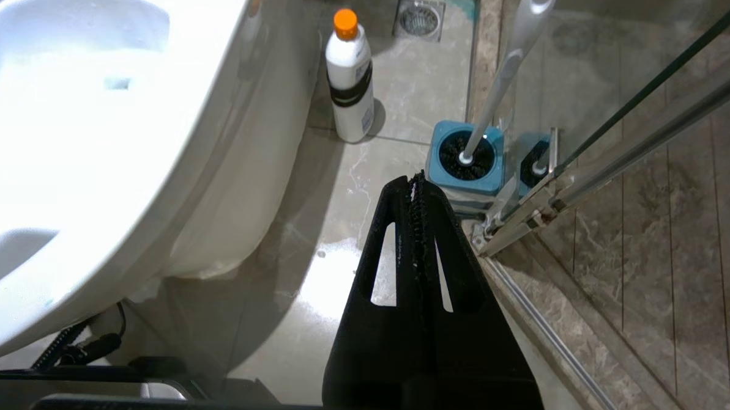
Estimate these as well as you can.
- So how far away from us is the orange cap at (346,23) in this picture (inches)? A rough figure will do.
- About 18 in
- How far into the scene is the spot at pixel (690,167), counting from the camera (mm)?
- About 615 mm
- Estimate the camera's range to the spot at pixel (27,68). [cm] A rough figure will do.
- About 47 cm
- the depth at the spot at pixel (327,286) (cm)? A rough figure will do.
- About 60 cm
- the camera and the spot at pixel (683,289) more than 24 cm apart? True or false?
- True
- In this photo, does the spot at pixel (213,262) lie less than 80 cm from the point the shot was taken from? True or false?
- True
